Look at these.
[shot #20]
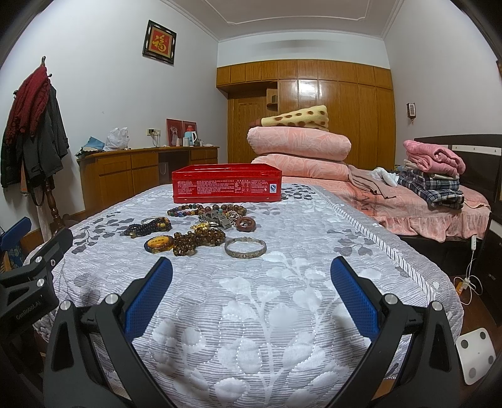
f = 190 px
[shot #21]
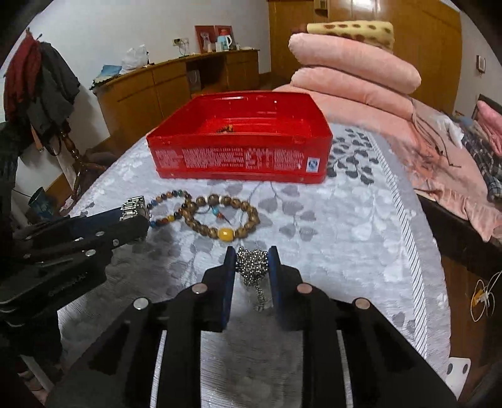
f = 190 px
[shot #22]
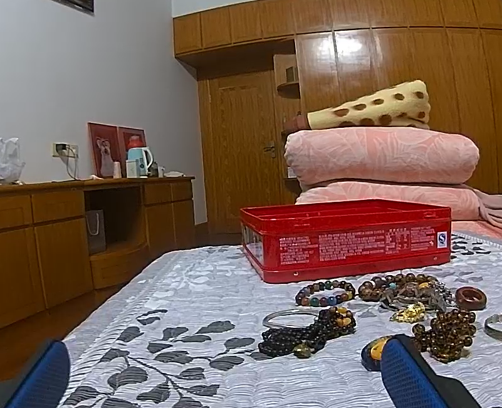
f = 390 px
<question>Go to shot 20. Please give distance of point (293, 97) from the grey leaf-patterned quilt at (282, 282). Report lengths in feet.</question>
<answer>about 12.1 feet</answer>
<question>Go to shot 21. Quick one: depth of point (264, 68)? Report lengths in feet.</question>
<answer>about 10.1 feet</answer>
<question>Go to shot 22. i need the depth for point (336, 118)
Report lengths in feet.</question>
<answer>about 4.1 feet</answer>
